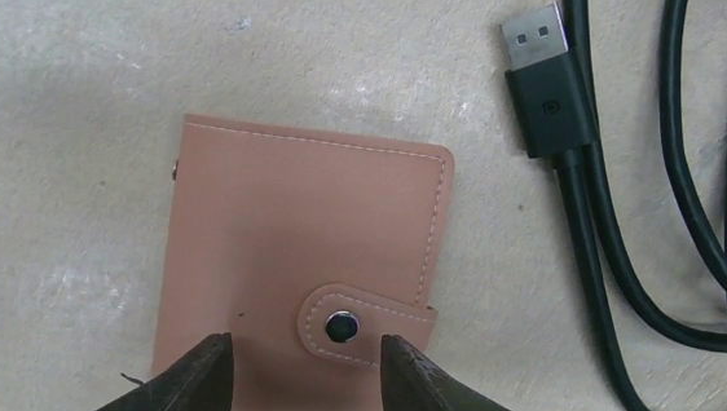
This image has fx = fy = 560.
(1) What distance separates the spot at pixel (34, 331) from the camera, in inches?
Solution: That's 6.5in.
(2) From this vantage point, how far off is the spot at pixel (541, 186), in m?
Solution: Depth: 0.183m.
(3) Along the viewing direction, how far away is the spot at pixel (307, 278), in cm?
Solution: That's 15.6cm.
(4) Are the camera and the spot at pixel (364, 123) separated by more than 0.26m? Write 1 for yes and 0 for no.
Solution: 0
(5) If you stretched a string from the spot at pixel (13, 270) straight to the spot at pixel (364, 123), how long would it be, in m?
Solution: My estimate is 0.115m.
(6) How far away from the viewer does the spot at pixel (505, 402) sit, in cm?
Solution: Maybe 19.5cm.
